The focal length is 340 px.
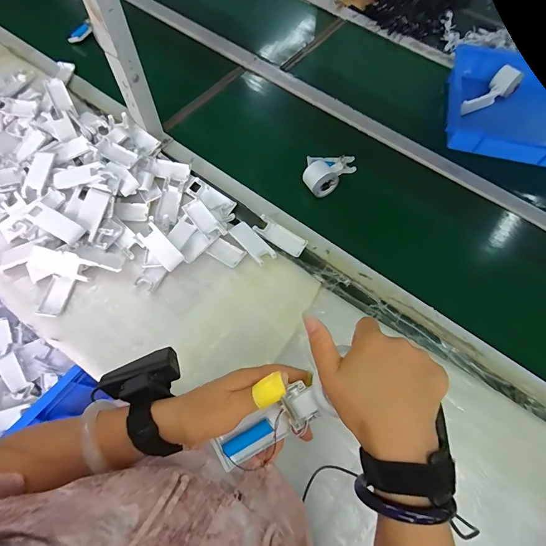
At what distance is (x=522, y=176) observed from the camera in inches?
31.04

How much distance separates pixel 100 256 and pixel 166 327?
182 mm

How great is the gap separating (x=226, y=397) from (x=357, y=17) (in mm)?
1112

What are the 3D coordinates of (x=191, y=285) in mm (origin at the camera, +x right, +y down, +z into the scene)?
(-146, 23, 615)

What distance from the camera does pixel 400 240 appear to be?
33.03 inches

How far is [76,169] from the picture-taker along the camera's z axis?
650mm

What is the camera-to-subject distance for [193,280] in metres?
0.617

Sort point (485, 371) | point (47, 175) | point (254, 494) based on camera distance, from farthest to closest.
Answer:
point (47, 175), point (485, 371), point (254, 494)

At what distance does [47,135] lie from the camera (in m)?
0.717

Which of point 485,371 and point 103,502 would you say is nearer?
point 103,502

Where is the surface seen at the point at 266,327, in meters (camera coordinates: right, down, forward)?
(-0.011, 0.094, 0.599)

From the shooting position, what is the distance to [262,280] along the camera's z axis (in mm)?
621

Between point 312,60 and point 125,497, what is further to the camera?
point 312,60

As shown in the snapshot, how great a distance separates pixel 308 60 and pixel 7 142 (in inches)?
29.20

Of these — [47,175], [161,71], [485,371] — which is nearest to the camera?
[485,371]

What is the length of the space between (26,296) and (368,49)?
0.996m

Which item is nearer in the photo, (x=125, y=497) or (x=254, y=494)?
(x=125, y=497)

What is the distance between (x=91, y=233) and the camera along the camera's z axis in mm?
624

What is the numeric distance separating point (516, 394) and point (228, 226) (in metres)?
0.573

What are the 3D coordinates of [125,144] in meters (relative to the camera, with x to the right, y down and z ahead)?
(-0.306, -0.267, 0.716)

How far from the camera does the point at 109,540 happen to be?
22.1 cm

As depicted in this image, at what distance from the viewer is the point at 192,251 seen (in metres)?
0.630

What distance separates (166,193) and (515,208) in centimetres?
74.6
